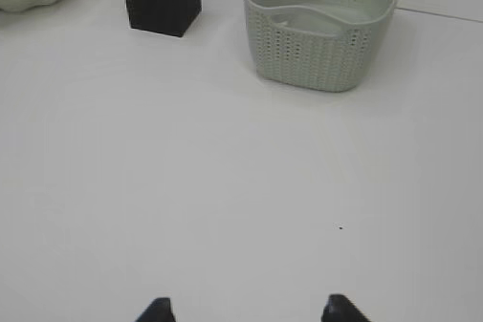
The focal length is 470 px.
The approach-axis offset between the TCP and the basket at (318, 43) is 39 centimeters.
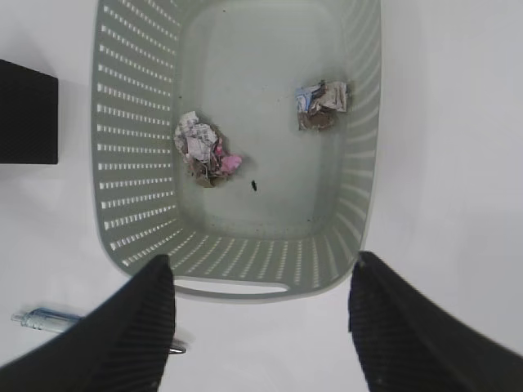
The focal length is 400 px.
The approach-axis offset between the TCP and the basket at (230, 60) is 22 centimeters.
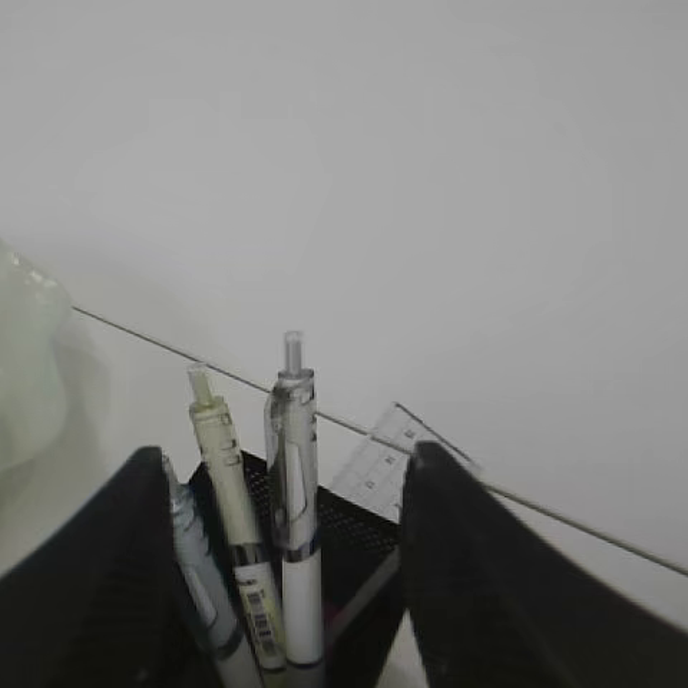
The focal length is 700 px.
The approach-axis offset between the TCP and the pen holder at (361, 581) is 6 centimeters.
